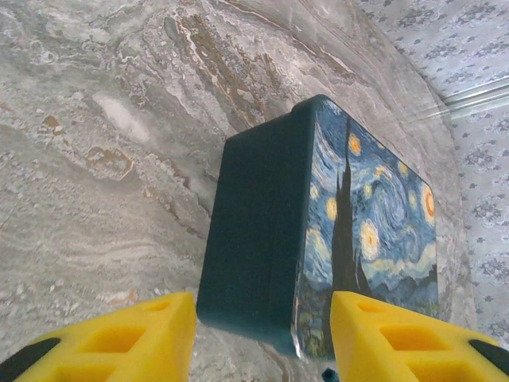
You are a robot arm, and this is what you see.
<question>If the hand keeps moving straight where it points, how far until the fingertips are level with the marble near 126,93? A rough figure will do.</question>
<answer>11 centimeters</answer>
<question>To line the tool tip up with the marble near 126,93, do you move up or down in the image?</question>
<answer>up</answer>
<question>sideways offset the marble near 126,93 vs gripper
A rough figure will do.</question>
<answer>7 centimeters to the left</answer>
